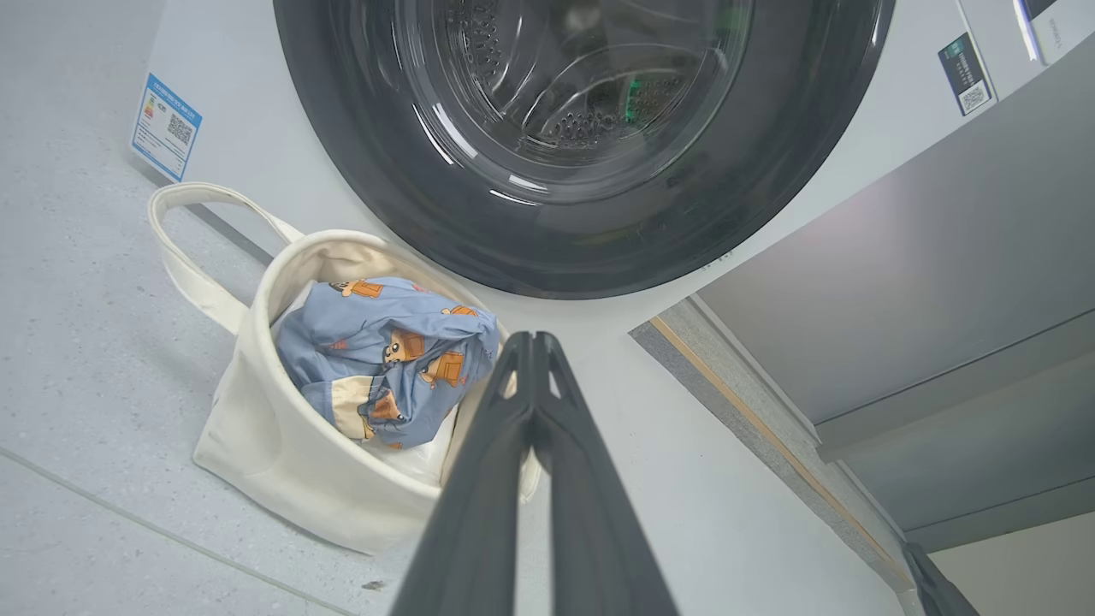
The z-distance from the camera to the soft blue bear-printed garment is 15 in.
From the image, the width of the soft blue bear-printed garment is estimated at 7 in.
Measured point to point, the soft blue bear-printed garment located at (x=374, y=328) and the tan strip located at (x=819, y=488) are 69 in apart.
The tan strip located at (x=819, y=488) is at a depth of 59 in.
